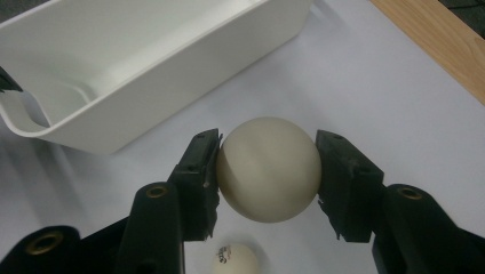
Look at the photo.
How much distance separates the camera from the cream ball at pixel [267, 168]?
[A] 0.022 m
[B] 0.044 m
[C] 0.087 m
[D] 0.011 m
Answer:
[C]
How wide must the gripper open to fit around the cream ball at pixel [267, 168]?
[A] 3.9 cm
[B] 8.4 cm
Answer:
[A]
